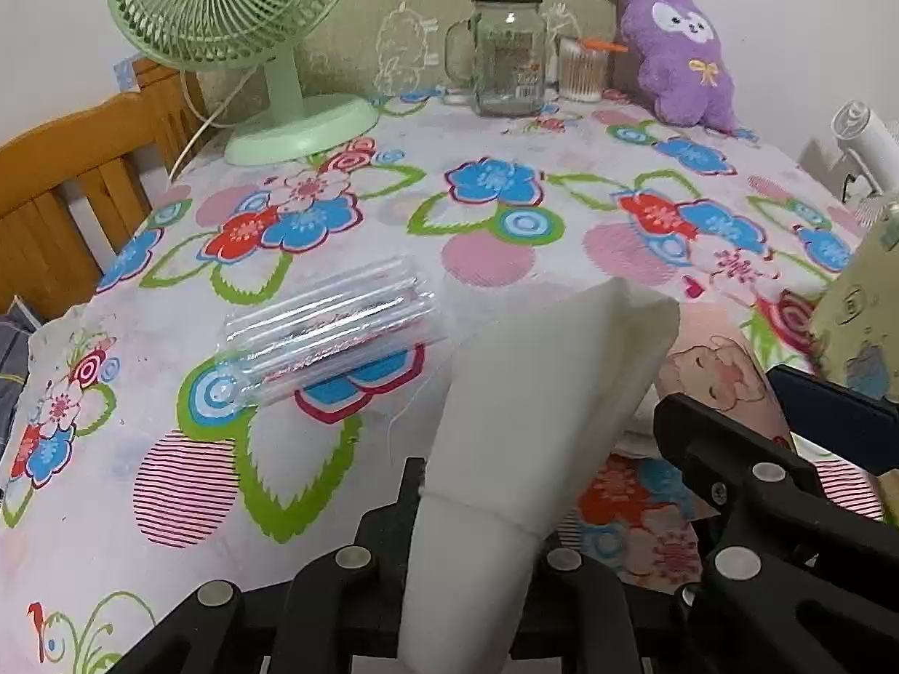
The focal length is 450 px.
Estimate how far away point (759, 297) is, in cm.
22.4
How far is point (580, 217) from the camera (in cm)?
27.8
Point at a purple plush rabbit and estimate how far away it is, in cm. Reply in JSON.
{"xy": [684, 73], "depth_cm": 38.4}
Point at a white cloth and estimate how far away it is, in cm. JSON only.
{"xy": [546, 388], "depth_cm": 7.4}
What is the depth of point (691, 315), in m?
0.132
